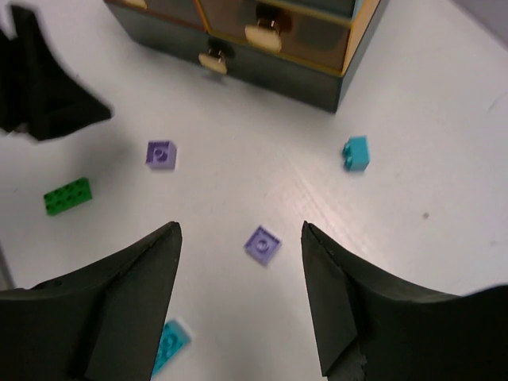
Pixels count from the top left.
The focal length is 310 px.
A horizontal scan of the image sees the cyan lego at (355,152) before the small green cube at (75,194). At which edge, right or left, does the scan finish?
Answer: left
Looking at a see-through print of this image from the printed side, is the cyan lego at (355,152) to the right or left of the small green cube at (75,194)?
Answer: right
